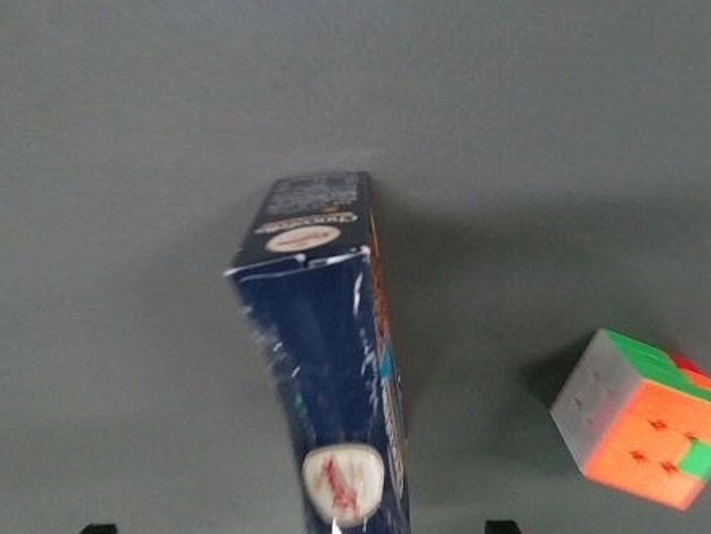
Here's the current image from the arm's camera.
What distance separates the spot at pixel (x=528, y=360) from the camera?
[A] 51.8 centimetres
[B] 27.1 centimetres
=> B
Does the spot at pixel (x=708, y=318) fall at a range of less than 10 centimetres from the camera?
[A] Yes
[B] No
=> B
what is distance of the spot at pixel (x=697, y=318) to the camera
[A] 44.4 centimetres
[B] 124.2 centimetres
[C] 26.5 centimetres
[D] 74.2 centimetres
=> C
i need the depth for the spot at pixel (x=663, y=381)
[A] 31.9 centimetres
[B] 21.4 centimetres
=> B
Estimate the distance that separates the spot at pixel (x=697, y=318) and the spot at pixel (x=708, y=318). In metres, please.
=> 0.005 metres.
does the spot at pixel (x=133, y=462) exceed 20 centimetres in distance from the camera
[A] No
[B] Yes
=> B
